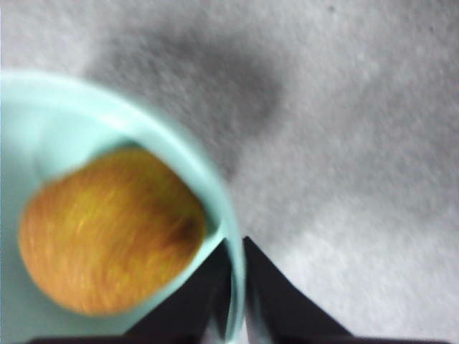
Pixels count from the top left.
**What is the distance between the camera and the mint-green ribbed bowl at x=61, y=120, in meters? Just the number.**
0.128

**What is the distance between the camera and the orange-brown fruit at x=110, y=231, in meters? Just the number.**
0.107

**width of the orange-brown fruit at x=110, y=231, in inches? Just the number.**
2.5

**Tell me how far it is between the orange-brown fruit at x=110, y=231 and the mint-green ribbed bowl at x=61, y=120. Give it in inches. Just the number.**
2.1

